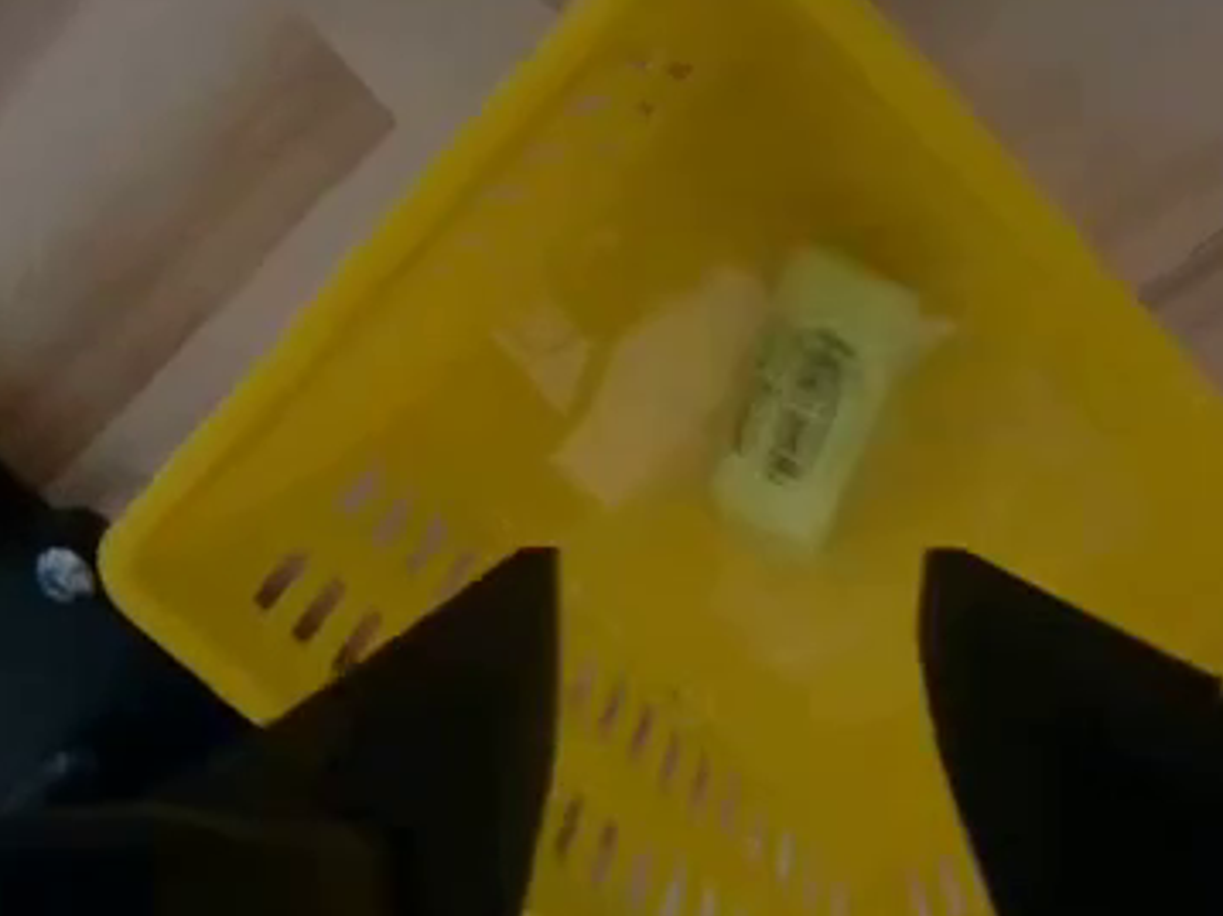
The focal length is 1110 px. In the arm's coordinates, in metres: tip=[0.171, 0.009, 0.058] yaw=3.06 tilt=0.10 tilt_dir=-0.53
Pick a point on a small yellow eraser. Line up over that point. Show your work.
Small yellow eraser: at (814, 405)
Where the gripper would land: (757, 396)
Gap right in the image ≈ 0.010 m
Gap up in the image ≈ -0.001 m
Image right, in the arm's axes = (cos(yaw), sin(yaw)) = (cos(3.06), sin(3.06)) = (-0.997, 0.082)
Image up, in the arm's axes = (-sin(yaw), cos(yaw)) = (-0.082, -0.997)
Move = gap right × image right + gap up × image up = 0.010 × (-0.997, 0.082) + (-0.001) × (-0.082, -0.997) = (-0.010, 0.002) m
Target = tip + move = (0.171, 0.009) + (-0.010, 0.002) = (0.161, 0.011) m
Distance to move = √((-0.010)² + 0.002²) = 0.010 m
Lined up before moving (within 0.02 m)? 0.010 < 0.02, so yes
